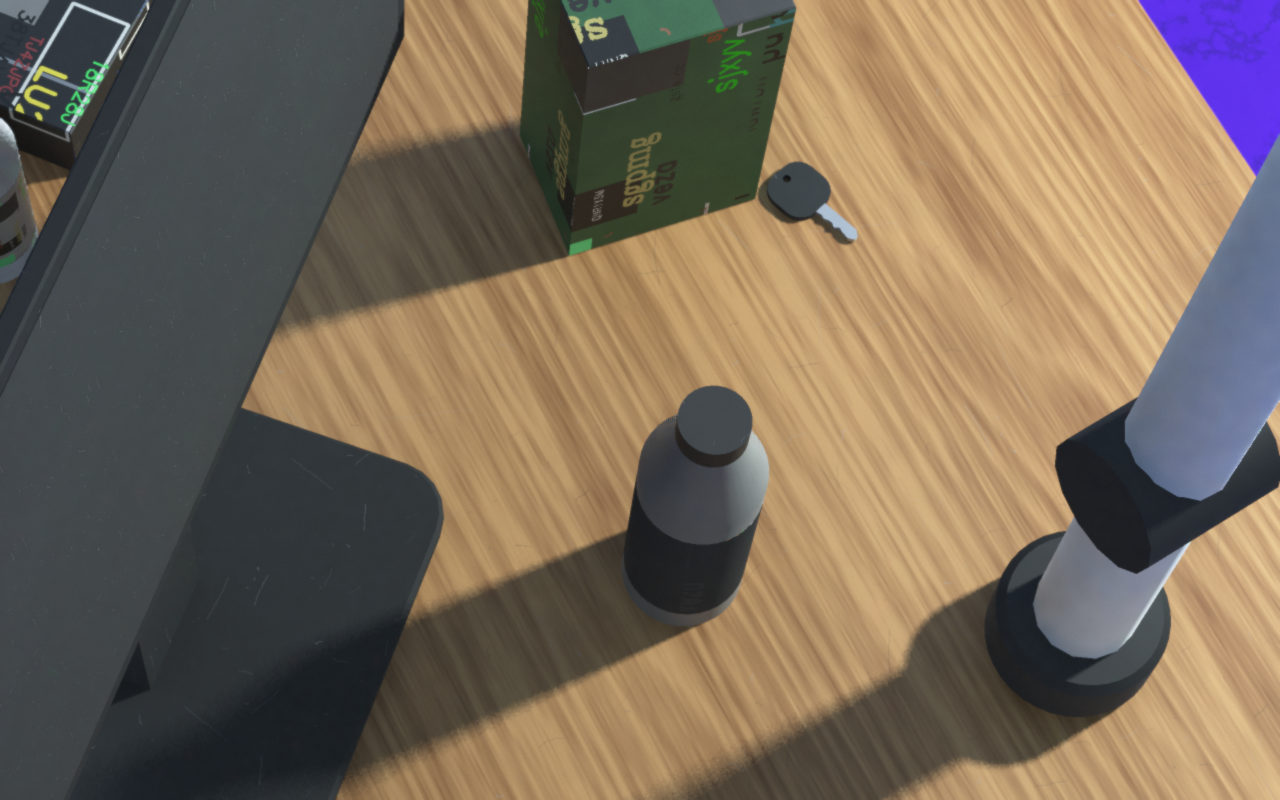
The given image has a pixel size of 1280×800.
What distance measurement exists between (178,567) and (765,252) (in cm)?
32.3

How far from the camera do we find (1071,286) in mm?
1394

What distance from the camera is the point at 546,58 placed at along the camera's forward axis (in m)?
1.300

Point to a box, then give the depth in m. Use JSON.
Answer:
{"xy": [648, 109], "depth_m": 1.281}

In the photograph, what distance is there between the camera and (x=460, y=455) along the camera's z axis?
4.386 feet

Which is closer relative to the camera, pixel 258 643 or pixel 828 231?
pixel 258 643

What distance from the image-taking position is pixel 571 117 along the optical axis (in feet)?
4.225

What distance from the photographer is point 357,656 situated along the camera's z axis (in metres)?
1.283

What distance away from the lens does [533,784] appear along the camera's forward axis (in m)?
1.275

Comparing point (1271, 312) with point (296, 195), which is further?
point (296, 195)

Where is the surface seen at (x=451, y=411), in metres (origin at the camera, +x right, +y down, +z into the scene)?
(-0.085, 0.005, 1.346)

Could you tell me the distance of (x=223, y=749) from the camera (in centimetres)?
126.2

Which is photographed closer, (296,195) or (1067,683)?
(296,195)

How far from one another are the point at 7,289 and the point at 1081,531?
0.504 metres

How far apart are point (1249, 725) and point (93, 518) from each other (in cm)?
54.5

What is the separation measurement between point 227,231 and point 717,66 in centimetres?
27.2

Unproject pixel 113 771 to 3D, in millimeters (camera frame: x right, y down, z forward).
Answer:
(-222, 157, 1255)

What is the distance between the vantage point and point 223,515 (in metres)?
1.306
